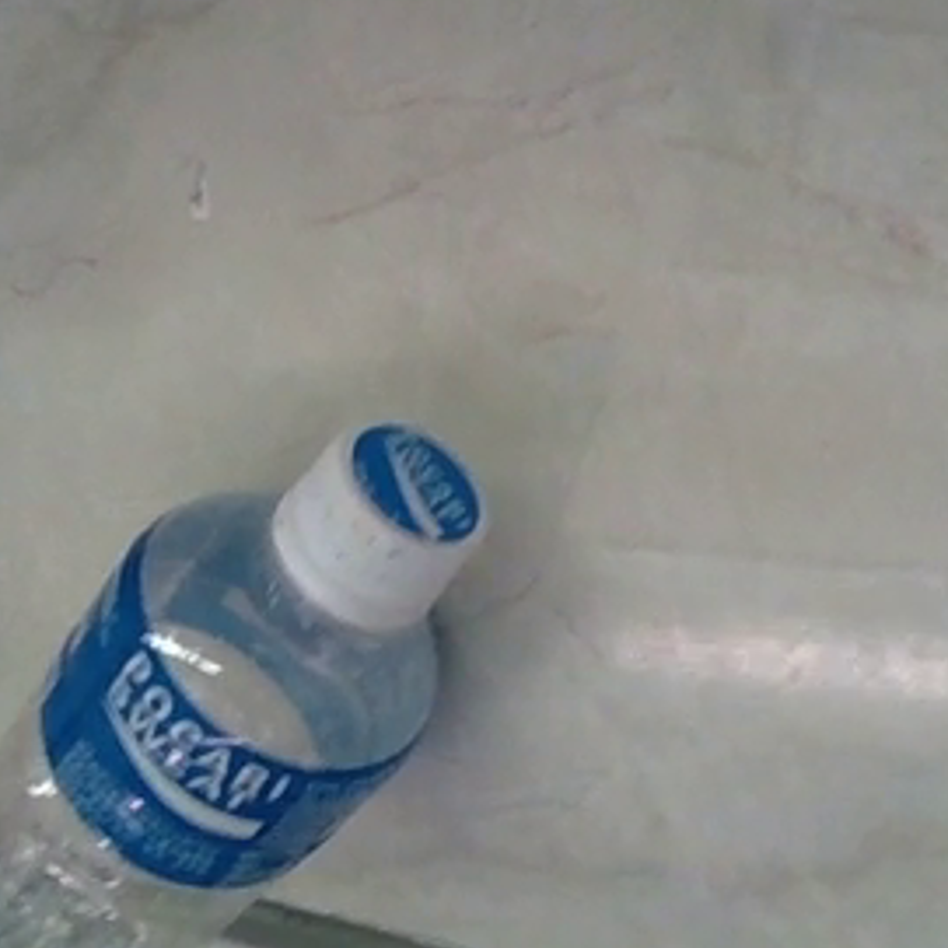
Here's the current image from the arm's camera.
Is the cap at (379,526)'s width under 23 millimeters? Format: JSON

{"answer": false}

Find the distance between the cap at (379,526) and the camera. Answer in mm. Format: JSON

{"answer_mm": 215}

